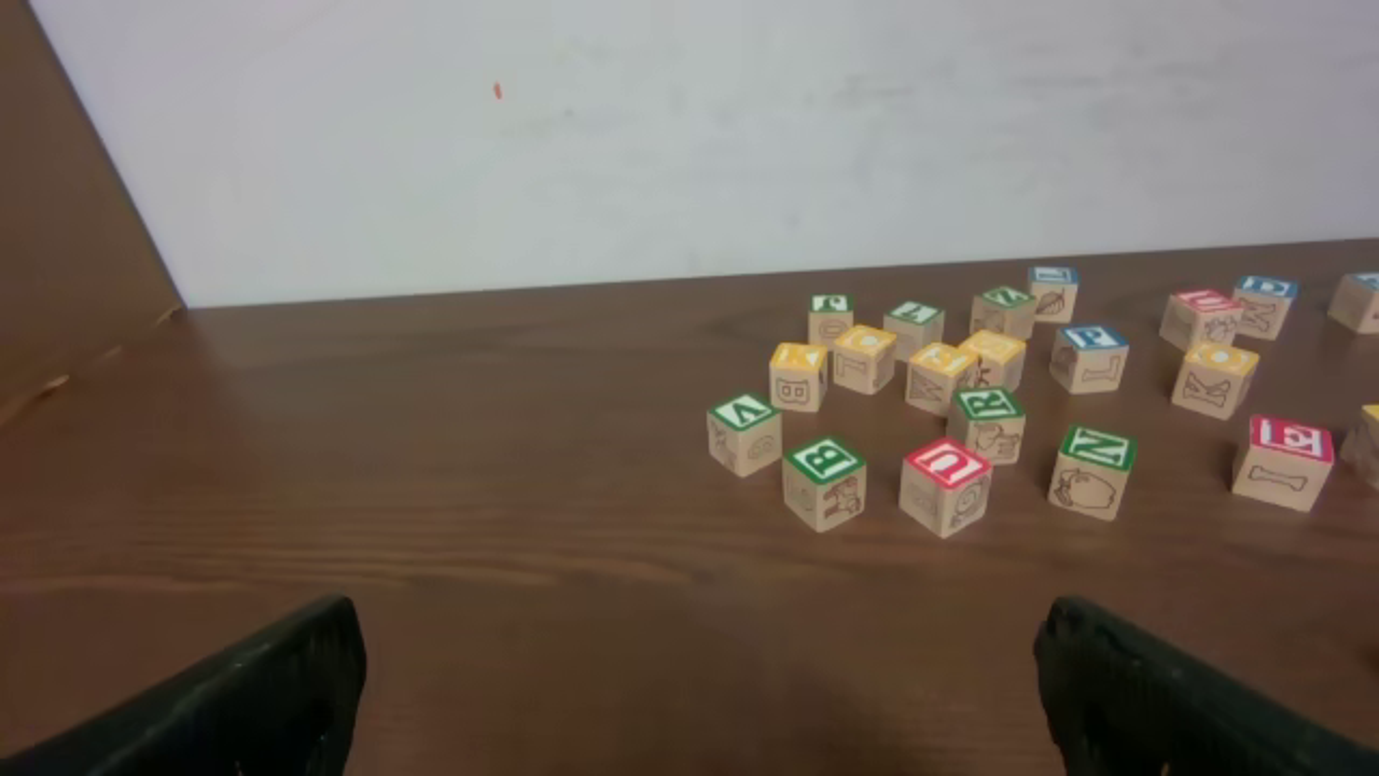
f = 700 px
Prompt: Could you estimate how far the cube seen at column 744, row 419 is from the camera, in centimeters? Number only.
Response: 37.1

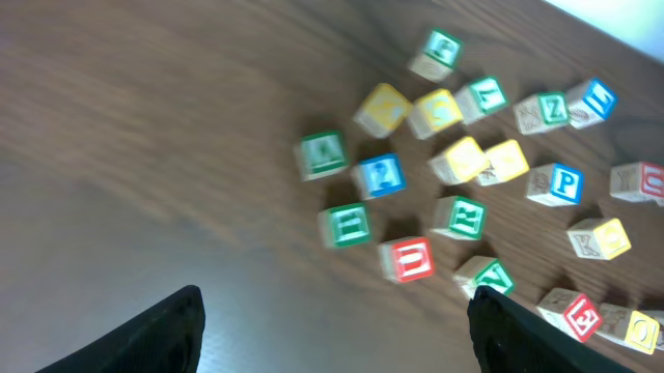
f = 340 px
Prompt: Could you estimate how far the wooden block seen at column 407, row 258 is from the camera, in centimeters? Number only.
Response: 26.0

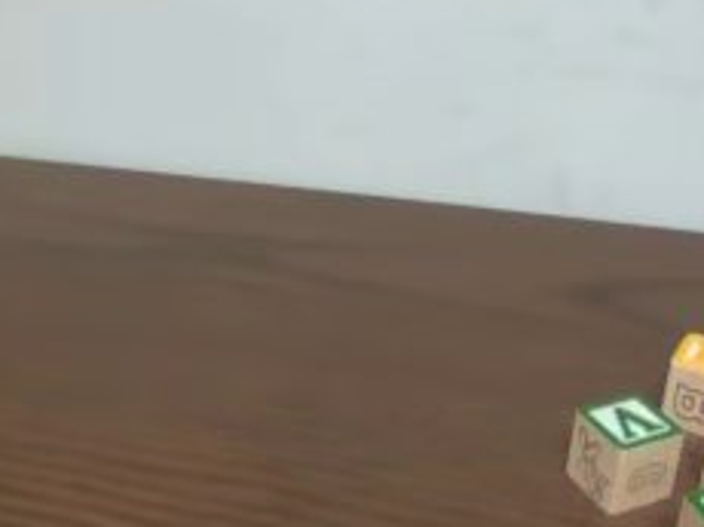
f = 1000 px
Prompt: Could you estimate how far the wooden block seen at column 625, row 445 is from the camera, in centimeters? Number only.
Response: 35.9

